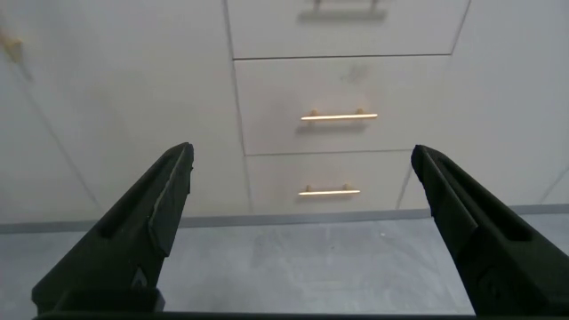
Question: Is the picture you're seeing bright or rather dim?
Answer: It is rather dim, with muted greyish light.

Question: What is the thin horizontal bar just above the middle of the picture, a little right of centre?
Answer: It is a gold-coloured drawer handle.

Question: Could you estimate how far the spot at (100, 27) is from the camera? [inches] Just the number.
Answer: 19.1

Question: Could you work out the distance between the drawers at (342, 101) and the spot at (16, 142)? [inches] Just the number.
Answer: 28.5

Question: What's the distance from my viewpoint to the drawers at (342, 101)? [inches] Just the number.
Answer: 23.6

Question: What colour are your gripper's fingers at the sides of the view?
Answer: They are black.

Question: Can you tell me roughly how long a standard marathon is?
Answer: About 42.2 kilometres

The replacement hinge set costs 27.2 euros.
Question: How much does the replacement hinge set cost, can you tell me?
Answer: It costs 27.2 euros.

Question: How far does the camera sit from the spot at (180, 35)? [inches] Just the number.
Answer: 19.5

